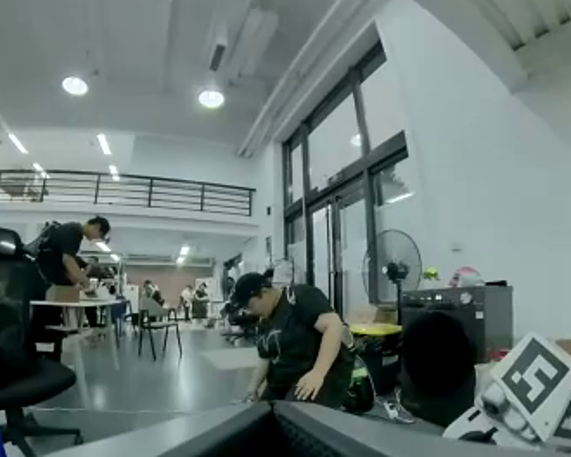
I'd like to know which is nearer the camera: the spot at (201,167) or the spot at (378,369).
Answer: Looking at the spot at (201,167) and the spot at (378,369), the camera sits closer to the spot at (378,369).
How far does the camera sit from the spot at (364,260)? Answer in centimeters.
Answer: The spot at (364,260) appears at a camera distance of 366 cm.
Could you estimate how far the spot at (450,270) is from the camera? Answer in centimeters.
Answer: From the lens, the spot at (450,270) is about 222 cm away.
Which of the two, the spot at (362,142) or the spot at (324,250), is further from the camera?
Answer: Ranking the spot at (362,142) and the spot at (324,250) by depth, the farther comes out as the spot at (324,250).
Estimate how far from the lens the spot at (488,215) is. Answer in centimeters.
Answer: Looking through the camera, the spot at (488,215) is about 198 cm away.
